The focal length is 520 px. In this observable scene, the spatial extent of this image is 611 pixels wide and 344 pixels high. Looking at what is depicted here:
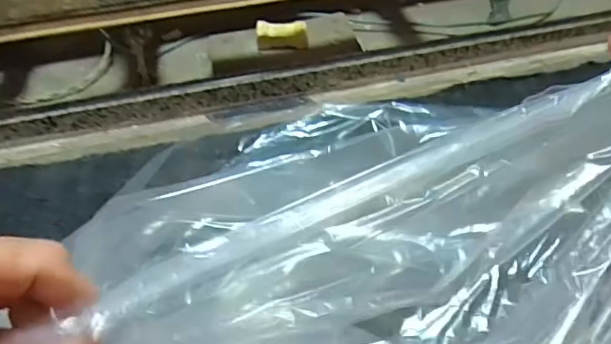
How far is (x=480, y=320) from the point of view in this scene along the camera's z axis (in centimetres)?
22.3

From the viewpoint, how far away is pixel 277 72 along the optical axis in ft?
1.59

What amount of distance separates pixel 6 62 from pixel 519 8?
0.55 meters

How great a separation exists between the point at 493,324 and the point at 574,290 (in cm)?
3.5

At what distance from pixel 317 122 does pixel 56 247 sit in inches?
12.71

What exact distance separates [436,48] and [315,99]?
0.13 m

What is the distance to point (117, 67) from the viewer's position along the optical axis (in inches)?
21.77

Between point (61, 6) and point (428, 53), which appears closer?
point (61, 6)

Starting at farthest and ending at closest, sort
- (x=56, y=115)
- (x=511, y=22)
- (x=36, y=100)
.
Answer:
(x=511, y=22) > (x=36, y=100) > (x=56, y=115)

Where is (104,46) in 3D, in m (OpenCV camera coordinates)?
(-0.203, -0.127, 0.529)

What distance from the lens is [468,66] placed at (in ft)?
1.68

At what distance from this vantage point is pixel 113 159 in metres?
0.45

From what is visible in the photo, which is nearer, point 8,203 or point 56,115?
point 8,203

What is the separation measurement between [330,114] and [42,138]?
0.850 ft

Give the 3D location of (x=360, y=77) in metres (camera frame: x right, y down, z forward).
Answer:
(0.052, -0.091, 0.500)

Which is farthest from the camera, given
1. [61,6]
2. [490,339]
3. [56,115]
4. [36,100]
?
[36,100]

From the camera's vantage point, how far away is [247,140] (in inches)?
17.81

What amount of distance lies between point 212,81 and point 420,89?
7.67 inches

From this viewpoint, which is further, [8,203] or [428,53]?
[428,53]

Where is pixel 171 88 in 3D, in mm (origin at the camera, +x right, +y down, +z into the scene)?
(-122, -75, 476)

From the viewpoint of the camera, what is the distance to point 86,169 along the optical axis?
1.461 feet

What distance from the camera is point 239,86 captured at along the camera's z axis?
481 mm

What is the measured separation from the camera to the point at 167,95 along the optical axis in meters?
0.47
